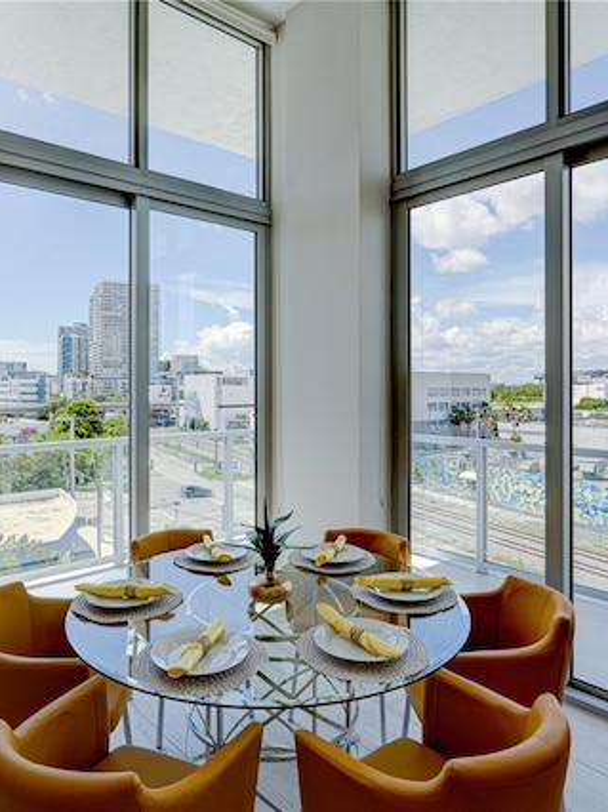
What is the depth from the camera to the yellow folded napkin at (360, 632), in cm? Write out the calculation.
Edges: (316, 610), (401, 657)
Physical span across the view ≈ 26.7 cm
Span in the image = √((401 − 316)² + (657 − 610)²) = 97 px
Focal length ≈ 570 px
Distance = focal length × physical span ÷ span in the image = 570 × 26.7 ÷ 97 = 156.9 cm
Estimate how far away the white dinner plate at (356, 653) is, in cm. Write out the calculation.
Edges: (313, 645), (409, 638)
Physical span across the view ≈ 27.0 cm
Span in the image = √((409 − 313)² + (645 − 638)²) = 96 px
Distance = focal length × physical span ÷ span in the image = 570 × 27.0 ÷ 96 = 160.3 cm
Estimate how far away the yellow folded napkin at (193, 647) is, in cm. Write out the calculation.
Edges: (168, 677), (224, 623)
Physical span across the view ≈ 20.2 cm
Span in the image = √((224 − 168)² + (677 − 623)²) = 78 px
Distance = focal length × physical span ÷ span in the image = 570 × 20.2 ÷ 78 = 147.6 cm
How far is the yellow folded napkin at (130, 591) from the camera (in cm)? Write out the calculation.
Edges: (76, 590), (174, 590)
Physical span across the view ≈ 32.9 cm
Span in the image = 174 − 76 = 98 px
Distance = focal length × physical span ÷ span in the image = 570 × 32.9 ÷ 98 = 191.4 cm
